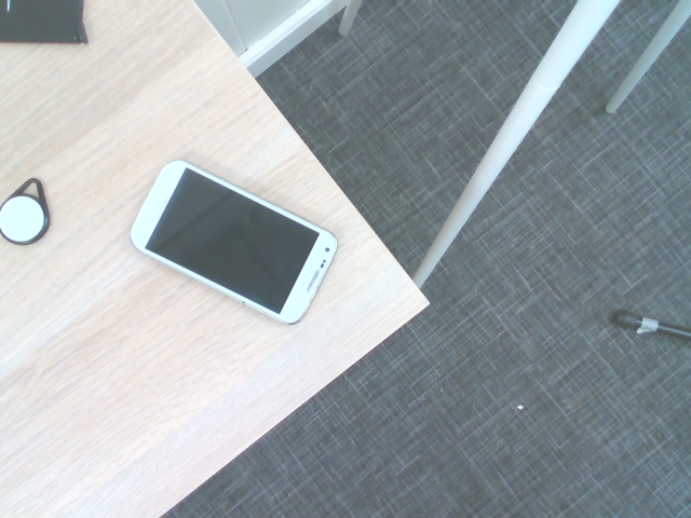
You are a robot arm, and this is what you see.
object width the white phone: 0.067 meters.
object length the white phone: 0.128 meters.
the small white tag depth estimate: 0.439 meters.
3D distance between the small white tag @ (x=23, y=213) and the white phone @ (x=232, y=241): 0.141 meters.
